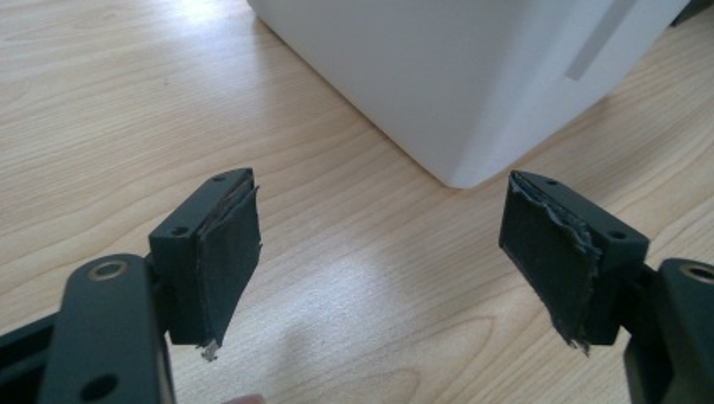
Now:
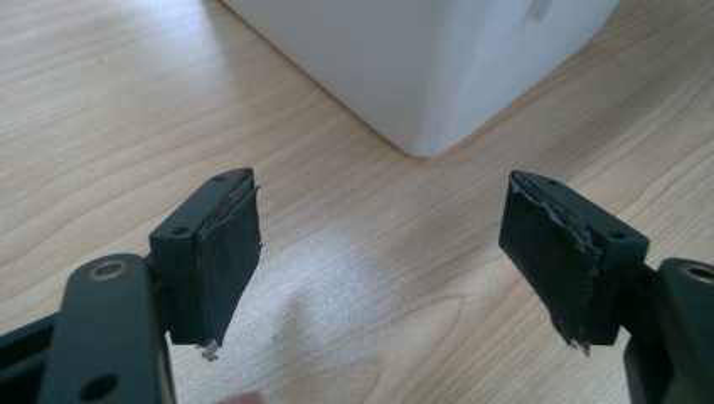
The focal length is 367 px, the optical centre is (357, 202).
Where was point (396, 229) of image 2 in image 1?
[433, 252]
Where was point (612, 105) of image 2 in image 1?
[631, 151]
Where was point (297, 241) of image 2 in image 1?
[343, 257]
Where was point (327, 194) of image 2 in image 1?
[370, 216]
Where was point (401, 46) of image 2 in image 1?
[453, 91]
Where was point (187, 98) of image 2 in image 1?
[243, 120]
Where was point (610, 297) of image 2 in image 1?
on the gripper
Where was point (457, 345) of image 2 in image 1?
[488, 362]
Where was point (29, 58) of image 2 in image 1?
[103, 75]
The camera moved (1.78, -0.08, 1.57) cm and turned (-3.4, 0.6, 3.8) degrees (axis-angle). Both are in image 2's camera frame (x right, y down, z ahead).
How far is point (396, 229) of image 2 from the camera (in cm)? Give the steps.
In image 1: (433, 252)
Lens distortion: small
With the camera's turn undone = (433, 252) rotated by (3.4, -0.6, -3.8) degrees = (431, 225)
Shift in x = 431 - 396 = 35 px
Pixels from centre = 431 - 357 = 74 px
Depth = (focal length * move right - pixels from centre * move ahead) / shift = (367 * 1.78 - 74 * 1.57) / 35 = (653.26 - 116.18) / 35 = 537.08 / 35 = 15.3 cm
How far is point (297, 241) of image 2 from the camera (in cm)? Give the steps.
In image 1: (343, 257)
Lens distortion: small
With the camera's turn undone = (343, 257) rotated by (3.4, -0.6, -3.8) degrees = (342, 236)
Shift in x = 342 - 297 = 45 px
Pixels from centre = 342 - 357 = -15 px
Depth = (focal length * move right - pixels from centre * move ahead) / shift = (367 * 1.78 - (-15) * 1.57) / 45 = (653.26 - (-23.55)) / 45 = 676.81 / 45 = 15.0 cm
